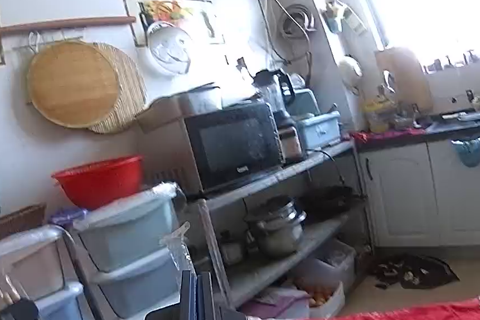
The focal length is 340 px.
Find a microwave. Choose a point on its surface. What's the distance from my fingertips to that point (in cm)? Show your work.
Where the fingertips would meet: at (197, 292), depth ≈ 12.9 cm
Microwave: at (212, 151), depth ≈ 114.1 cm
Ahead = object depth − fingertip depth = 114.1 − 12.9 = 101.2 cm
Right of the fingertips ≈ 5.7 cm
Down from the fingertips ≈ -19.1 cm
Distance = √(ahead² + right² + down²) = √(101.2² + 5.7² + (-19.1)²) = 103.1 cm
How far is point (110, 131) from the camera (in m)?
1.295
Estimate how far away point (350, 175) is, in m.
1.862
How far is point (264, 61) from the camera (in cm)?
193.9
